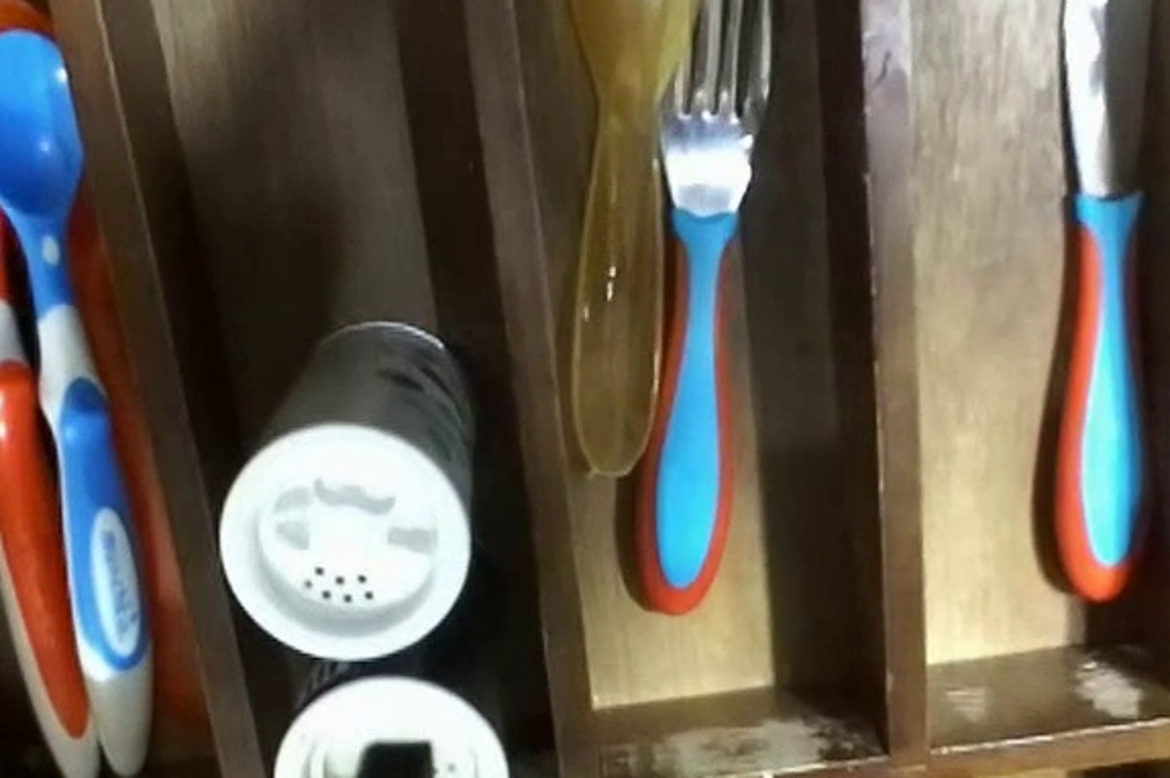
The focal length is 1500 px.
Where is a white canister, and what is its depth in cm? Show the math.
Pixel: (347, 504)
Edge pixels: (232, 486), (470, 494)
Size in the image = √((470 − 232)² + (494 − 486)²) = 238 px
Physical size ≈ 3.8 cm
Depth = focal length × physical size ÷ size in the image = 1500 × 3.8 ÷ 238 = 23.9 cm
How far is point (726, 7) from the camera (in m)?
0.293
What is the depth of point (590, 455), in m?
0.312
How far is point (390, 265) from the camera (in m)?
0.312
